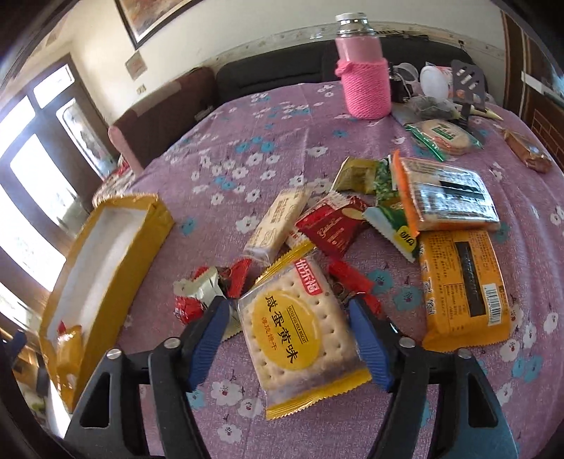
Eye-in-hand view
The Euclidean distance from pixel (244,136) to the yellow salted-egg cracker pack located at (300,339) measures 36 centimeters.
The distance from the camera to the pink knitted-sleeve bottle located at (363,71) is 23 centimeters.
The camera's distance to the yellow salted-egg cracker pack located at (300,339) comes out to 12 centimeters.
